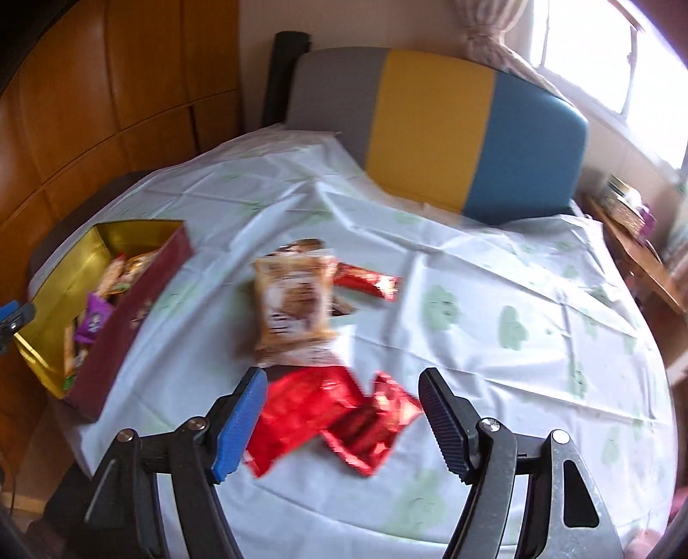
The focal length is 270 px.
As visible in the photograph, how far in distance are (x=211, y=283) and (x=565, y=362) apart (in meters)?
0.457

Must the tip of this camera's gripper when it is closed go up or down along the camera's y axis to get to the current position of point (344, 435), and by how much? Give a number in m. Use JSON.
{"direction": "down", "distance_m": 0.068}

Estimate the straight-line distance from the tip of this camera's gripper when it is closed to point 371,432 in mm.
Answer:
88

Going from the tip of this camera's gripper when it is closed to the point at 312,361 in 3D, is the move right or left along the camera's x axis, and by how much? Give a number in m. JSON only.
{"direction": "left", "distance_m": 0.025}

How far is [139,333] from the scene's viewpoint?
0.778 feet

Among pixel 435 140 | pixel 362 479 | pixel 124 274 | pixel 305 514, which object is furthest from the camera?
pixel 435 140

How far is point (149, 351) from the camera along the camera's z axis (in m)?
0.226

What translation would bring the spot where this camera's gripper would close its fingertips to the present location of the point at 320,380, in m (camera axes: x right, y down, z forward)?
(-0.019, 0.030, 0.083)

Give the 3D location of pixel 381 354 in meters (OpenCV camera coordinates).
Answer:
(0.037, 0.052, 0.248)

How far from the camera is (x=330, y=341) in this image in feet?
0.727

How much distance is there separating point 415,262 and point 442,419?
10.81 inches

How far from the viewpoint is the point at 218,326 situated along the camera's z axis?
0.252m

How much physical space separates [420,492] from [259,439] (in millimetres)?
136

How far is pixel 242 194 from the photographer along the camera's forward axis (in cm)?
43.4

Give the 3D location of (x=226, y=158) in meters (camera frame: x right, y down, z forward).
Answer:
(-0.314, -0.383, 0.593)

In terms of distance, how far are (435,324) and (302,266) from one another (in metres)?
0.155

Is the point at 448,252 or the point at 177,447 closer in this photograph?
the point at 177,447

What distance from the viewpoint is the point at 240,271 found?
30.2cm

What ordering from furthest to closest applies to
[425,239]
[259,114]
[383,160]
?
[259,114] → [383,160] → [425,239]

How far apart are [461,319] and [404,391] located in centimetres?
12.2

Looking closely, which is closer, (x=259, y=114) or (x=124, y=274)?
(x=124, y=274)

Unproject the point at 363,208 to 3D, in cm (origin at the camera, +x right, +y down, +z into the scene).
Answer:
(3.5, -14.9, 41.1)

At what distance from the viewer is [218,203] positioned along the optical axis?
41.5cm

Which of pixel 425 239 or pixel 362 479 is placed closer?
pixel 362 479

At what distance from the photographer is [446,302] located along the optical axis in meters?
0.294

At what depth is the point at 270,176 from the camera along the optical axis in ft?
1.605
